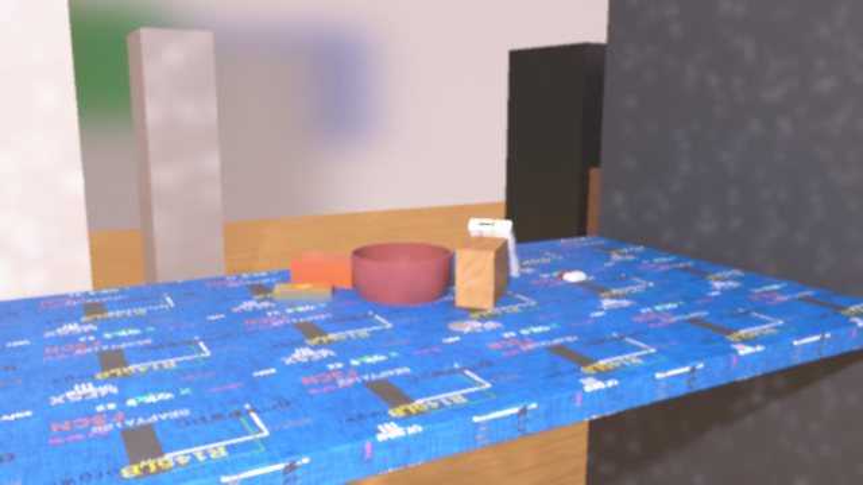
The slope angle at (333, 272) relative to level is 90°.
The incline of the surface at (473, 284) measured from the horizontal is 90°.
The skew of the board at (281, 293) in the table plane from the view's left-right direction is 7°.
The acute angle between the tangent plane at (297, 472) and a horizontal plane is 90°.
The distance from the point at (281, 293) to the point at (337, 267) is 0.089 m.
